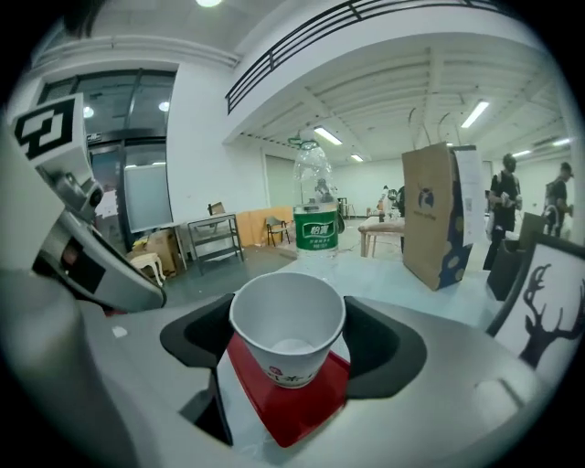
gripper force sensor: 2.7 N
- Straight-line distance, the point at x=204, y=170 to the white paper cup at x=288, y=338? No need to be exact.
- 3.2 m
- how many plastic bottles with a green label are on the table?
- there is one bottle with a green label.
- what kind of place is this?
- a big white indoor workspace
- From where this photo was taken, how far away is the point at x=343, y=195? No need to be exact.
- 5.1 m
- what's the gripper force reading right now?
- 2.7 N
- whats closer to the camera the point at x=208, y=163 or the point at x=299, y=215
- the point at x=299, y=215
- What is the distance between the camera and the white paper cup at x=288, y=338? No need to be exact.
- 0.1 m
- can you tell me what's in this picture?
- a gripper is around a white paper cup over something red, with a clear bottle, a brown paper bag and a large white room behind it.
